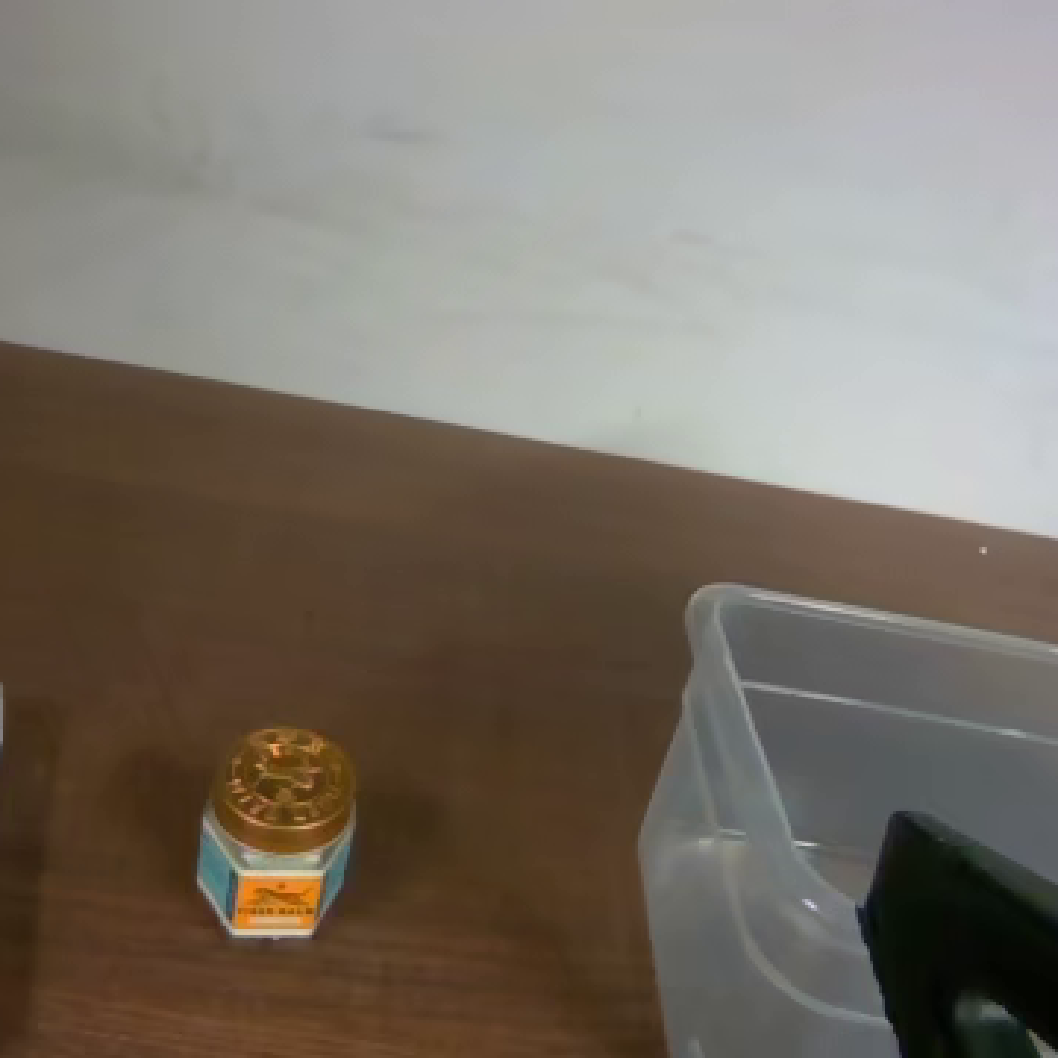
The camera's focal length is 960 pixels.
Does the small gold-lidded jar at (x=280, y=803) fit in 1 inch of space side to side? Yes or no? no
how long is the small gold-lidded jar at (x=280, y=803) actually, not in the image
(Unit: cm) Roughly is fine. 6 centimeters
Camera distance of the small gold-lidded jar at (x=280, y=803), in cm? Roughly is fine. 26 centimeters
